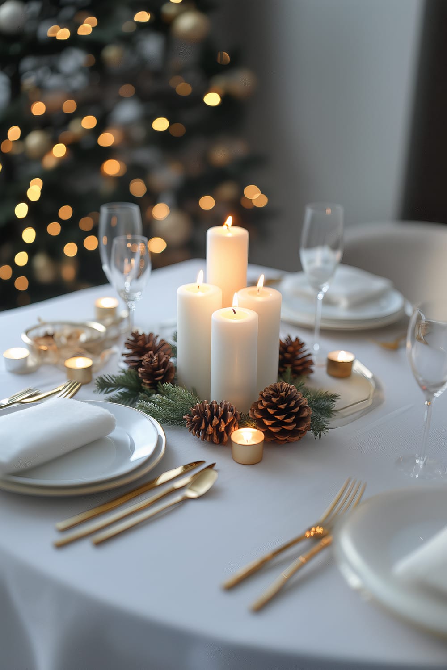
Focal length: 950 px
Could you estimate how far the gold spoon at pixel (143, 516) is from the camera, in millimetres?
996 mm.
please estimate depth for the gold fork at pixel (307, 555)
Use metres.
0.948 m.
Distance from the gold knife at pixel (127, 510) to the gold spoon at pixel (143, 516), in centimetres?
1.9 cm.
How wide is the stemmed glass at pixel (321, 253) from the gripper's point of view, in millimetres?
63 mm.
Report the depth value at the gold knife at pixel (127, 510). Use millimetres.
1000 mm.
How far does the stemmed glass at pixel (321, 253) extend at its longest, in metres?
0.236 m.
